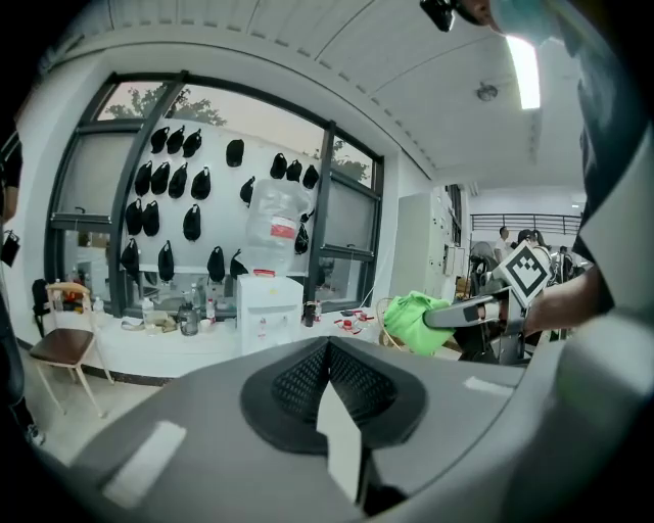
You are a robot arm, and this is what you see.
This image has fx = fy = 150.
farther from camera: the spot at pixel (x=252, y=160) than the spot at pixel (x=269, y=196)?
A. No
B. Yes
B

Range to the spot at pixel (x=223, y=140)?
A. 44 centimetres
B. 93 centimetres
B

camera to the spot at pixel (x=281, y=259) distance pls
A. 152 centimetres
B. 34 centimetres
C. 71 centimetres
D. 324 centimetres
C

